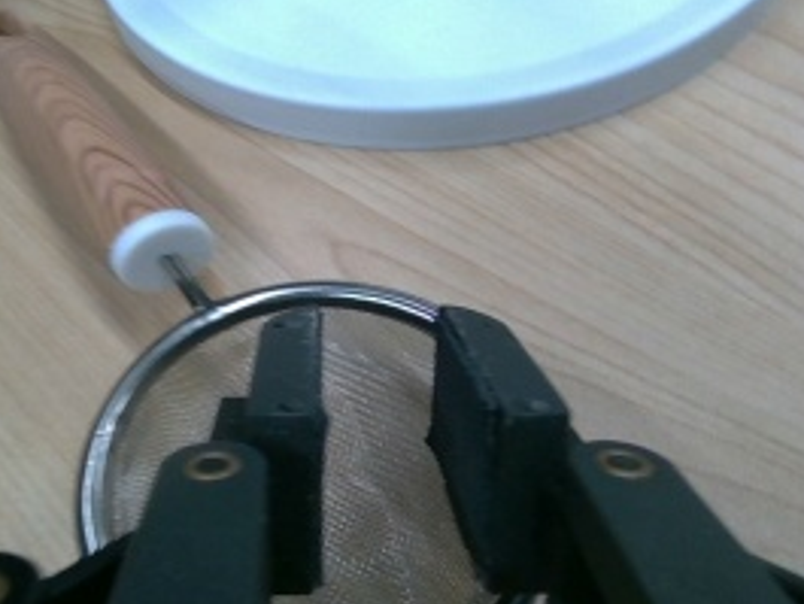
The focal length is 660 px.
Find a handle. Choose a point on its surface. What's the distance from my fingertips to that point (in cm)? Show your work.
Where the fingertips would meet: at (393, 381), depth: about 11.2 cm
Handle: at (122, 201), depth: about 12.5 cm
Ahead = object depth - fingertip depth = 12.5 - 11.2 = 1.3 cm
Right of the fingertips: about -5.0 cm
Down from the fingertips: about -3.3 cm
Straight-line distance = sqrt(ahead^2 + right^2 + down^2) = sqrt(1.3^2 + (-5.0)^2 + (-3.3)^2) = 6.1 cm
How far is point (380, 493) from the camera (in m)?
0.120
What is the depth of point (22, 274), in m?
0.155
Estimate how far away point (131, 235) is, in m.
0.121
